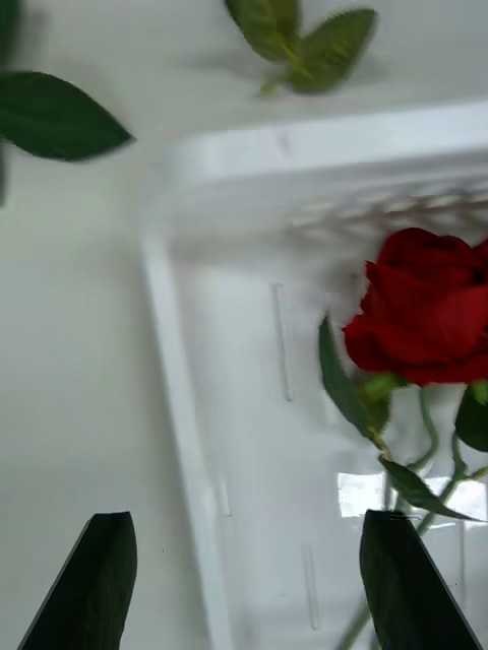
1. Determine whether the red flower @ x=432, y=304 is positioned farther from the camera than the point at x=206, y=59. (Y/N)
N
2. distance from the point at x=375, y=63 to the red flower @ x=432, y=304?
About 15.2 cm
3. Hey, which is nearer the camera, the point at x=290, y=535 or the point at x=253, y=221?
The point at x=253, y=221
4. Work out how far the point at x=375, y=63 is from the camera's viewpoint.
About 22.9 cm
